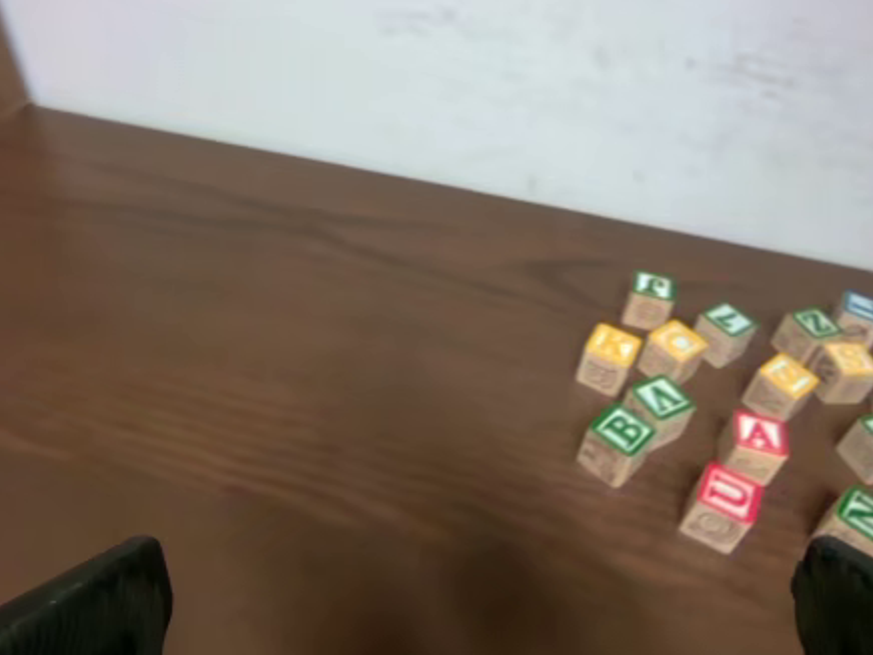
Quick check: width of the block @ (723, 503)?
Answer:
1.3 inches
